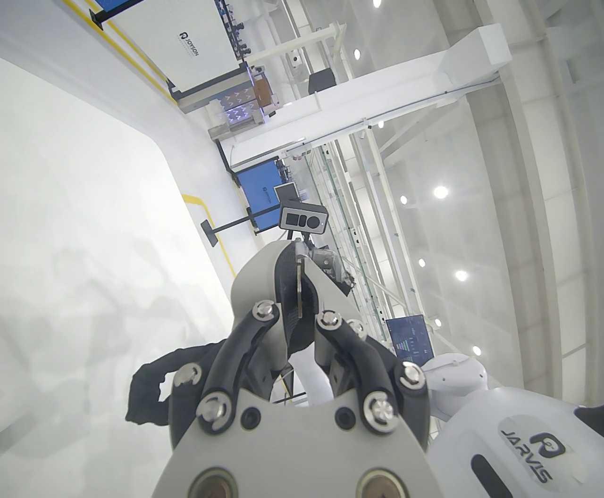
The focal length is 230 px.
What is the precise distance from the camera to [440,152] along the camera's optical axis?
3444 mm

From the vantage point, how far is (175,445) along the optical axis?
0.188 feet

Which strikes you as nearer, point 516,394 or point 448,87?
point 516,394

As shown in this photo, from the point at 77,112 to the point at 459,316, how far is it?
516.9 cm

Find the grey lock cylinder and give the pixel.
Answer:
(324, 259)

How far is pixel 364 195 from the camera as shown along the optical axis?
16.862ft

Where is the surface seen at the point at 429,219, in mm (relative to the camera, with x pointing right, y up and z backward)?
(2410, 657, -4010)

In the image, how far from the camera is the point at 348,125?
11.909 feet

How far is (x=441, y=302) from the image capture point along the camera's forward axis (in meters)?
4.351

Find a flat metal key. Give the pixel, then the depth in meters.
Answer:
(299, 287), 0.121 meters

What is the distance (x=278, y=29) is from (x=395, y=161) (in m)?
3.377

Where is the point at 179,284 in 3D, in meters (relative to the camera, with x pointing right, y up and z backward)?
(-0.252, -0.060, -0.486)

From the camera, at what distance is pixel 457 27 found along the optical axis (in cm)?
264.8

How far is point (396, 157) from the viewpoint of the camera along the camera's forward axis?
4306 mm

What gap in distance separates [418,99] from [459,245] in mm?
2328

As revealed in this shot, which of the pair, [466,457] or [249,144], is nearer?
[466,457]

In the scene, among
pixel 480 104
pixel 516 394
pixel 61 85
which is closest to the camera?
pixel 516 394

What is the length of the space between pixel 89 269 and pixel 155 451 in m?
0.260

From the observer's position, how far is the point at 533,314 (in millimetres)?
2990
